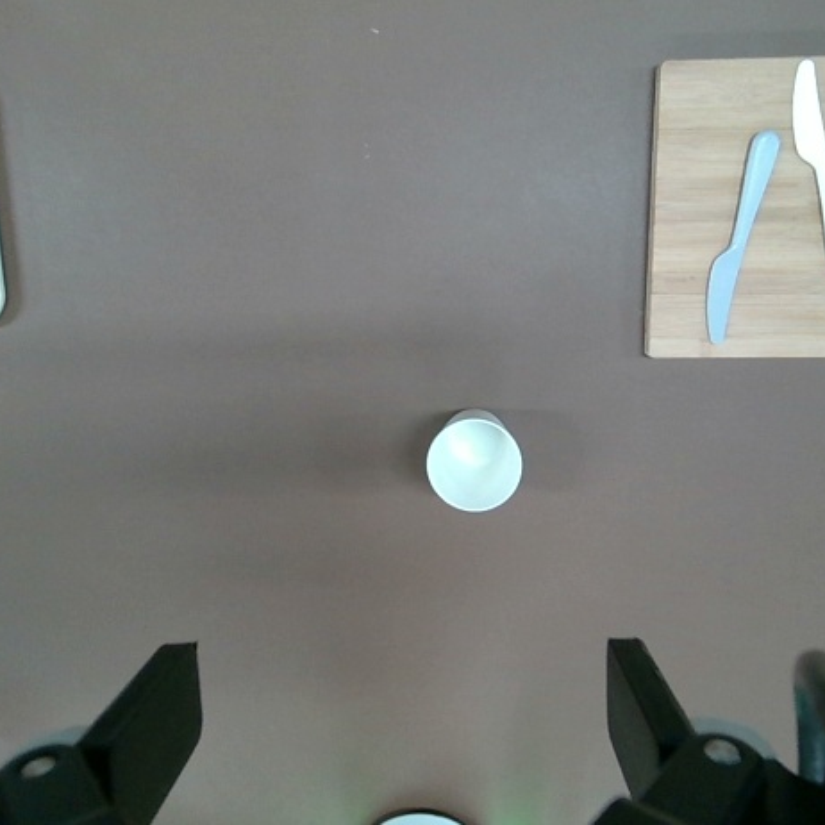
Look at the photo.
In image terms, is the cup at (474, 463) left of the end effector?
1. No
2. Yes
1
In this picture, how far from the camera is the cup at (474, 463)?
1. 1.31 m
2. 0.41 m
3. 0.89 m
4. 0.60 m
4
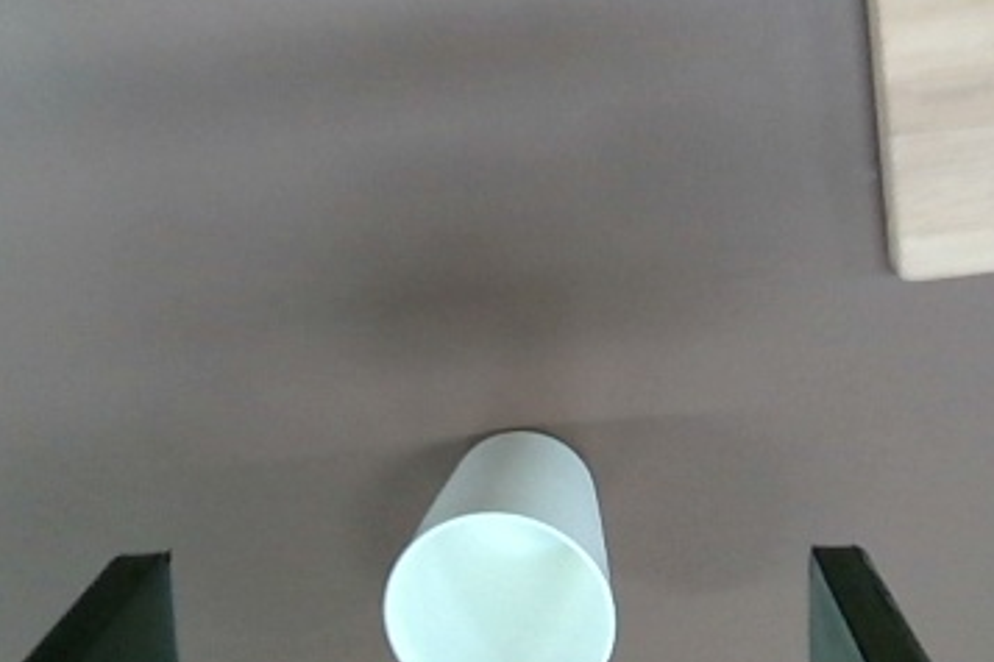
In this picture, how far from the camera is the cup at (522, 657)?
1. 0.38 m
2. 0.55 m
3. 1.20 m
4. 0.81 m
1
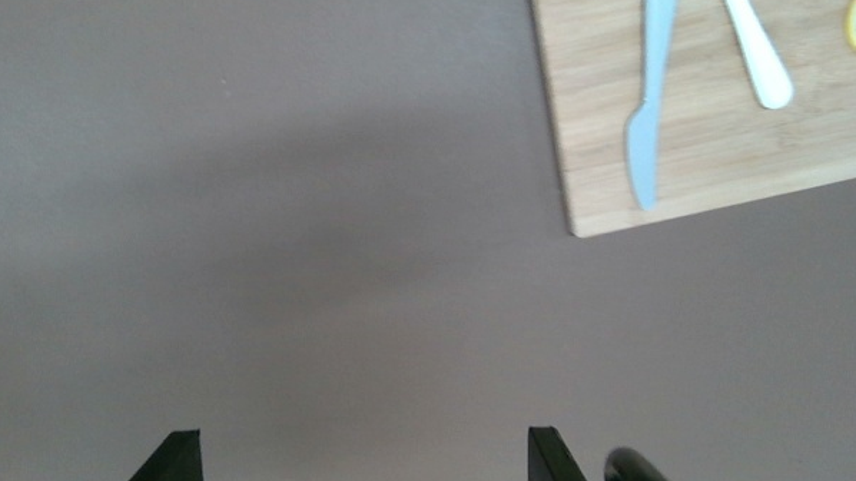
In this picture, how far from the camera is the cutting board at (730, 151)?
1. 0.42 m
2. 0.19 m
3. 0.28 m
1
